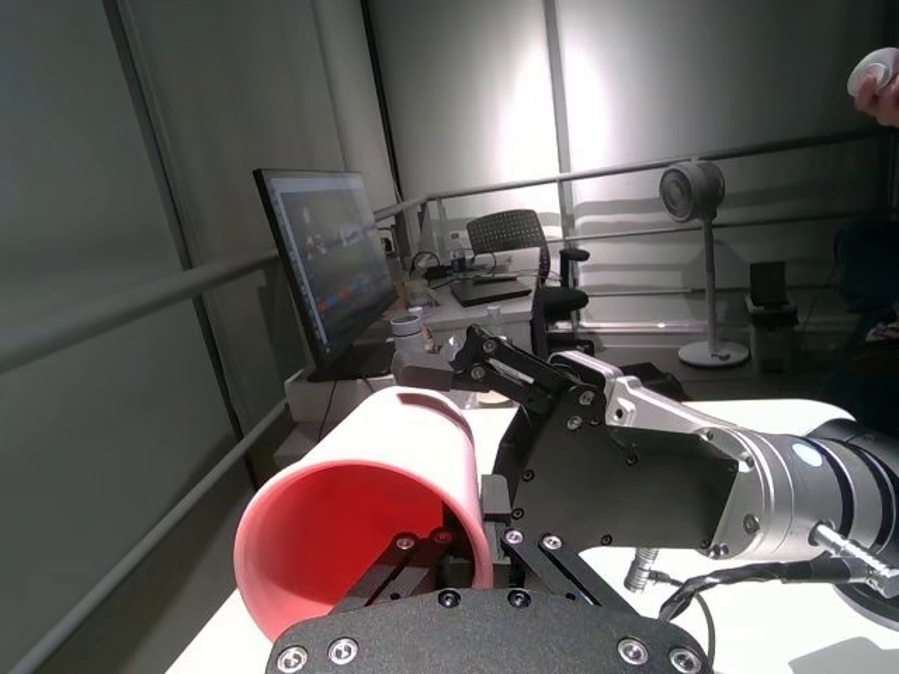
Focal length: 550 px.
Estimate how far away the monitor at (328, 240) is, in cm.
116.7
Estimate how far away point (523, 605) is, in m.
0.105
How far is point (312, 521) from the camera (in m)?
0.186
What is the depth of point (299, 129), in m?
2.070
